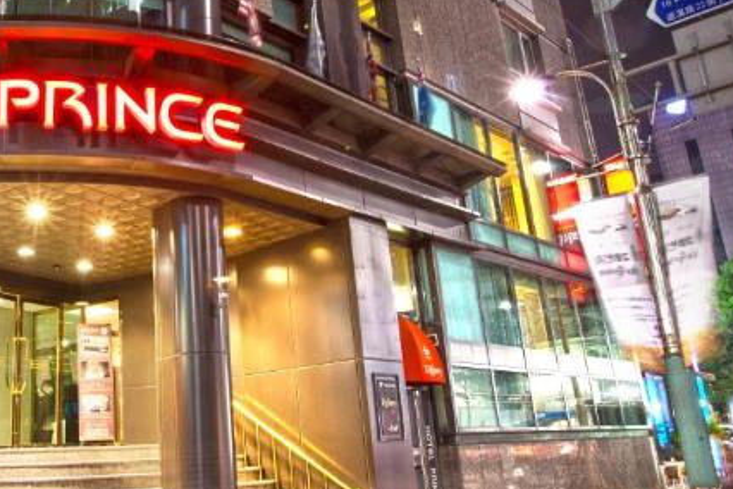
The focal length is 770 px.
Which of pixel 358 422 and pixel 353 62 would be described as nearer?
pixel 358 422

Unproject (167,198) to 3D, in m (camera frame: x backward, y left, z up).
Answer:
(-12.02, 3.16, 0.71)

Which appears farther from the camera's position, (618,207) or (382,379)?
(382,379)

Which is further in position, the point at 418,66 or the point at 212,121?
the point at 418,66

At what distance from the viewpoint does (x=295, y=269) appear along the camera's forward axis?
15.0m

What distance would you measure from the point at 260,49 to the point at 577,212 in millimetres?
5354

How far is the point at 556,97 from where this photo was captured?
25173mm

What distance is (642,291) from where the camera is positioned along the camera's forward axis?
37.0ft

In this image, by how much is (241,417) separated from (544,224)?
1094cm

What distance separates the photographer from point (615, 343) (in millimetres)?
22668

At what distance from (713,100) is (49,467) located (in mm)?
10890

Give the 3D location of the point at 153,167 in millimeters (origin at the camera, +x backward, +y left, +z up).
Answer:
(-11215, 3169, 1135)

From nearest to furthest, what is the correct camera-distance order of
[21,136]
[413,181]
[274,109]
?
1. [21,136]
2. [274,109]
3. [413,181]

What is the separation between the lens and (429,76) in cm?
1927

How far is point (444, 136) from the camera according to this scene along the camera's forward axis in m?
16.5

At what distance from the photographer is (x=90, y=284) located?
57.5 feet

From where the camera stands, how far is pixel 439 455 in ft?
51.4

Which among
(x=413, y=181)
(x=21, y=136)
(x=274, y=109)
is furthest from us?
(x=413, y=181)

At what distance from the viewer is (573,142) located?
2607 centimetres

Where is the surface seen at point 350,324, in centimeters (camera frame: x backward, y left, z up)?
(-1403, 37, -138)

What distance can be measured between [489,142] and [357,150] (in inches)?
262

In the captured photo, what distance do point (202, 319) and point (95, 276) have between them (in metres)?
6.41

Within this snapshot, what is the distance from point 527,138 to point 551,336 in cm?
568
